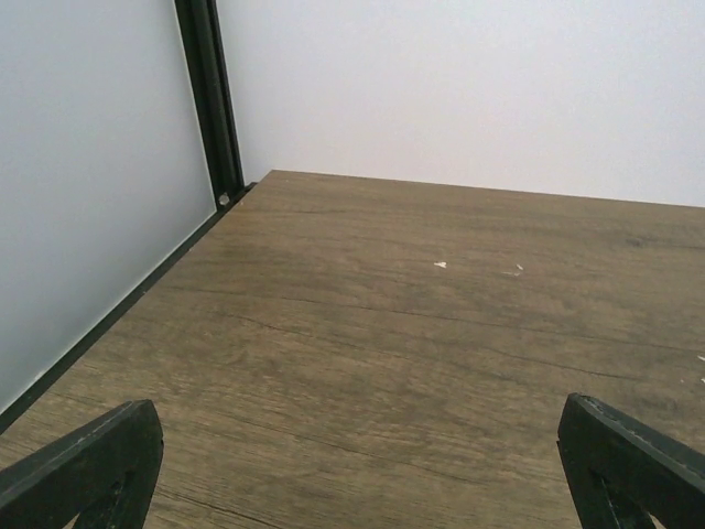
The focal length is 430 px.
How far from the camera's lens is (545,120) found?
0.426 meters

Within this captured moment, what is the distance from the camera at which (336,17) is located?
1.369 ft

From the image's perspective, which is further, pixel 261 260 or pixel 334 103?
pixel 334 103

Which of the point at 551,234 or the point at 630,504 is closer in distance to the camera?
the point at 630,504

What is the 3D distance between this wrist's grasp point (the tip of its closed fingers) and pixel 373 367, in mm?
167

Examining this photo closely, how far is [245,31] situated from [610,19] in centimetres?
34.5

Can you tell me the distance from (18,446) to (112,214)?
0.207 m

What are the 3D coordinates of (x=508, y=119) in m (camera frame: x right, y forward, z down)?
(0.153, 0.434, -0.150)

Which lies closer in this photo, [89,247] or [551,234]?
[89,247]

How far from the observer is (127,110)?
1.205 feet

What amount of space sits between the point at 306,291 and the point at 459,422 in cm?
14.7

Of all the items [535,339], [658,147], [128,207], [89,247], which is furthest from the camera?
[658,147]

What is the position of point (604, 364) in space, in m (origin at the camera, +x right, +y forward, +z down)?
(0.150, 0.260, 0.058)

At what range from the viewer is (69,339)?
1.111ft

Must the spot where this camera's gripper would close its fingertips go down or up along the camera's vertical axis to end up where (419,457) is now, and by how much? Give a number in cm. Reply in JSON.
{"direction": "down", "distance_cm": 5.8}

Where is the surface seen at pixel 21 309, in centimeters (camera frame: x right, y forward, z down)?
(-23.2, 29.5, 2.8)

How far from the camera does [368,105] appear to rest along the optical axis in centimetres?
45.7

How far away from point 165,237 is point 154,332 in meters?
0.183

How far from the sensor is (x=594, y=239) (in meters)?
0.382

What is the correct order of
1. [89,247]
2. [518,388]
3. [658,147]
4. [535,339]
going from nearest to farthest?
[518,388] → [535,339] → [89,247] → [658,147]

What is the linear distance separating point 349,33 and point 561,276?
30.3 cm

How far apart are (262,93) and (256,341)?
0.312m

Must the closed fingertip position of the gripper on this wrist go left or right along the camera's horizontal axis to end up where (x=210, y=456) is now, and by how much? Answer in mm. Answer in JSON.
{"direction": "left", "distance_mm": 73}

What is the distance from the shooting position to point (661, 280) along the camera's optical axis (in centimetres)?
33.1

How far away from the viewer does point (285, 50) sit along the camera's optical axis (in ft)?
1.457

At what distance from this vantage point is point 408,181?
1.613ft

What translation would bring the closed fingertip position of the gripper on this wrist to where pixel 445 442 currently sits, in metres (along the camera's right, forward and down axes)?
(0.044, 0.123, 0.054)
